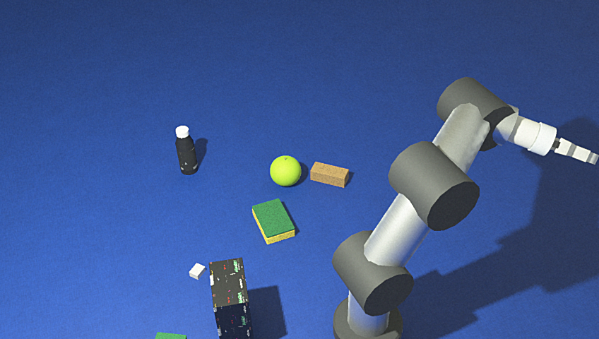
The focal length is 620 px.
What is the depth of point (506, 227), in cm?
140.9
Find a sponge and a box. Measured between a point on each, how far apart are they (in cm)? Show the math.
Sponge: pixel (273, 221), depth ≈ 140.3 cm
Box: pixel (329, 174), depth ≈ 150.8 cm
Offset in the image plane ≈ 16.8 cm
Depth offset = 150.8 - 140.3 = 10.5 cm
Total distance = √(offset in the image plane² + depth offset²) = √(16.8² + 10.5²) = 19.8 cm
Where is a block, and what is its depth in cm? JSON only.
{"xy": [197, 271], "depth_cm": 132.1}
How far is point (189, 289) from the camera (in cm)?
130.2
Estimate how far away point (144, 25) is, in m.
2.135
